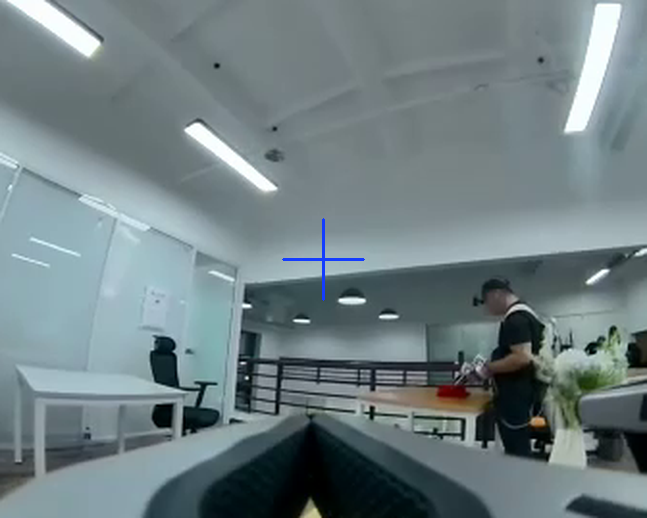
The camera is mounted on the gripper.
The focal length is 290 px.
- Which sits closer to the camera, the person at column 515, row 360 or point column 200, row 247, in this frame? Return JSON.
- {"result": "person at column 515, row 360"}
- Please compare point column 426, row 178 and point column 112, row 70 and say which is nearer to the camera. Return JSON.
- {"result": "point column 112, row 70"}
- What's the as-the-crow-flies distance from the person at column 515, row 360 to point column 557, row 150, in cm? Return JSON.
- {"result_cm": 289}
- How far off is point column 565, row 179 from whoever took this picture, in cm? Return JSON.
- {"result_cm": 280}
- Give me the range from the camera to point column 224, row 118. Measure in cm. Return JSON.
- {"result_cm": 286}
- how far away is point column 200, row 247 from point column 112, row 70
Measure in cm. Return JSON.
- {"result_cm": 224}
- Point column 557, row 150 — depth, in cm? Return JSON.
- {"result_cm": 291}
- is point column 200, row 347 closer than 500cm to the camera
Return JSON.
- {"result": true}
